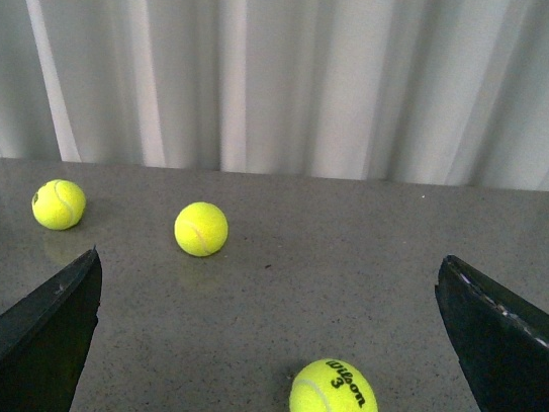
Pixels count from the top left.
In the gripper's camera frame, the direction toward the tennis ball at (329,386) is down.
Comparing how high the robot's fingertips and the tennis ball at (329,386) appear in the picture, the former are higher.
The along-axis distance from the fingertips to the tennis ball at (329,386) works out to 11 cm.
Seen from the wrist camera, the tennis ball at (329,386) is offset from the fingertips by 7 cm right.
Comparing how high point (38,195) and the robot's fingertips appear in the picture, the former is higher.
